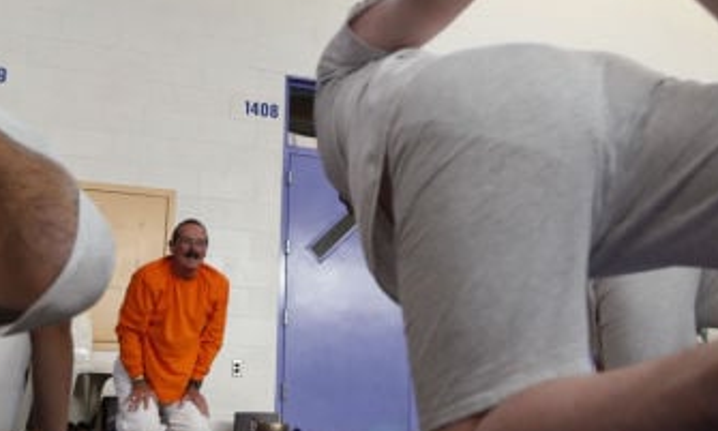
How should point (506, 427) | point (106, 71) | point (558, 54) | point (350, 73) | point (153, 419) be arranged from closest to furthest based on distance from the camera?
point (506, 427)
point (558, 54)
point (350, 73)
point (153, 419)
point (106, 71)

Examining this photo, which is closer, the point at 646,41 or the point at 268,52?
the point at 268,52

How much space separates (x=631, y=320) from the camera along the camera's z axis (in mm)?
1937

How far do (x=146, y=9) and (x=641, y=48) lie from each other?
13.3 feet

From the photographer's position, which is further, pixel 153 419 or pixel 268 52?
pixel 268 52

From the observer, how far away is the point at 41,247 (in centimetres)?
120

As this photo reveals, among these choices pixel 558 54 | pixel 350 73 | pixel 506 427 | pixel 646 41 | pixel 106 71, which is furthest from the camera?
pixel 646 41

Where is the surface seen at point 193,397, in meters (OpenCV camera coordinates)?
(-0.94, 1.04, 5.34)

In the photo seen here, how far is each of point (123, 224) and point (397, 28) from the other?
484cm

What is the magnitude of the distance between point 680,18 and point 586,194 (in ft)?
24.6

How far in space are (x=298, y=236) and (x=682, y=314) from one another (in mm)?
4550

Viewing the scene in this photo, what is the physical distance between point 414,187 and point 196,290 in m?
4.57

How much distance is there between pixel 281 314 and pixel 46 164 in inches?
196

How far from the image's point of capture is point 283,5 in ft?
21.5

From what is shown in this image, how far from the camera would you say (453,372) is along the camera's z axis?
97 cm

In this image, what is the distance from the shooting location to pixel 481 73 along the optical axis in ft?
3.48

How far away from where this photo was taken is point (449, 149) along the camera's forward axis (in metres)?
1.02

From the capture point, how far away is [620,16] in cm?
757

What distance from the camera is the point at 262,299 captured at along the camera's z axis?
6.13 meters

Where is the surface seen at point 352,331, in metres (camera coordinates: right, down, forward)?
(-0.04, 0.79, 6.38)

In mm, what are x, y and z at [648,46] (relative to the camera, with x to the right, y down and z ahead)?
(2431, -1422, 7618)

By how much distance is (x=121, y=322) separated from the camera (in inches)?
208

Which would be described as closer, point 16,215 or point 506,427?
point 506,427
